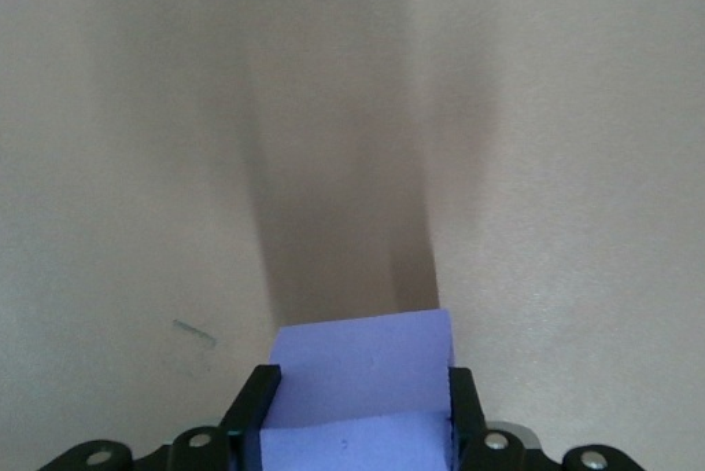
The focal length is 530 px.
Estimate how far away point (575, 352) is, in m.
0.214
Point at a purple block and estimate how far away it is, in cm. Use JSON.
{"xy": [354, 420], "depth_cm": 13.4}
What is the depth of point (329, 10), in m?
0.185
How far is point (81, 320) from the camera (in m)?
0.228
